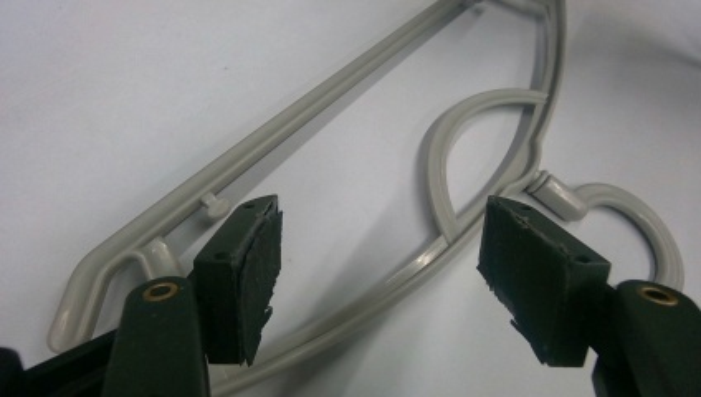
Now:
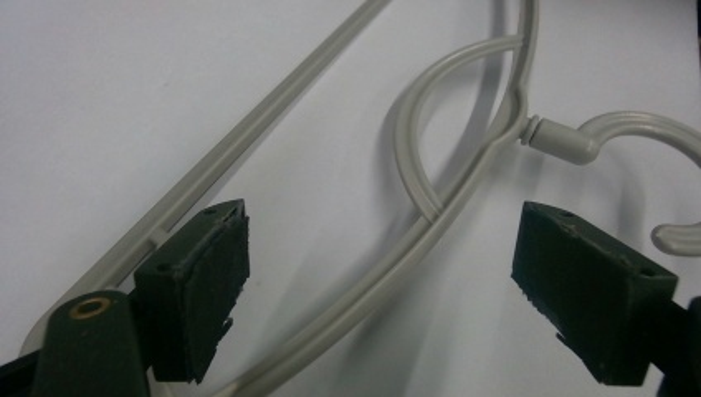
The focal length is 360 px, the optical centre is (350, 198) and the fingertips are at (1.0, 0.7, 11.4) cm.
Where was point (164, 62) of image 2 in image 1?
[227, 47]
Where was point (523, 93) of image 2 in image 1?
[538, 147]
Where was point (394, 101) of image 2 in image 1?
[432, 124]
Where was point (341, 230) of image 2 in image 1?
[367, 233]
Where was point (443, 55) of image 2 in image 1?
[478, 92]
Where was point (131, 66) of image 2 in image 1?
[196, 47]
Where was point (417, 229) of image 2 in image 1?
[438, 245]
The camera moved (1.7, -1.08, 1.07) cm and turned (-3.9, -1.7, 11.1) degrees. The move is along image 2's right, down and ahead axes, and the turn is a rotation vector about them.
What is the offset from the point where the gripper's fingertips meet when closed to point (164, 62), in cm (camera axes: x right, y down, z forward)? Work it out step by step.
Same point in image 1: (227, 47)
Lens distortion: small
With the camera's turn undone = (227, 47) rotated by (3.9, 1.7, -11.1) degrees = (206, 46)
Parallax in x = 206 − 164 = 42 px
Pixels from centre = 206 − 350 = -144 px
Depth = (focal length × move right − pixels from centre × move ahead) ÷ parallax = (360 × 1.7 − (-144) × 1.07) ÷ 42 = (612 − (-154.08)) ÷ 42 = 766.08 ÷ 42 = 18.2 cm
Right of the camera ≈ -9.5 cm
Down from the camera ≈ -7.0 cm
Offset = (right, down, depth) − fingertips = (-9.5, -7.0, 18.2) − (1.0, 0.7, 11.4) = (-10.5, -7.7, 6.8) cm
Would the fingertips close on that exact spot? no
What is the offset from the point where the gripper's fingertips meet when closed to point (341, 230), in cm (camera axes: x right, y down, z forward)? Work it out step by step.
Same point in image 1: (367, 233)
Lens distortion: small
With the camera's turn undone = (367, 233) rotated by (3.9, 1.7, -11.1) degrees = (382, 204)
Parallax in x = 382 − 341 = 41 px
Pixels from centre = 382 − 350 = 32 px
Depth = (focal length × move right − pixels from centre × move ahead) ÷ parallax = (360 × 1.7 − 32 × 1.07) ÷ 41 = (612 − 34.24) ÷ 41 = 577.76 ÷ 41 = 14.1 cm
Right of the camera = (x − centre x) × depth ÷ focal length = (341 − 350) × 14.1 ÷ 360 = -0.4 cm
Down from the camera = (y − centre y) × depth ÷ focal length = (230 − 198) × 14.1 ÷ 360 = 1.3 cm
Offset = (right, down, depth) − fingertips = (-0.4, 1.3, 14.1) − (1.0, 0.7, 11.4) = (-1.4, 0.6, 2.7) cm
Would the fingertips close on that exact spot? no
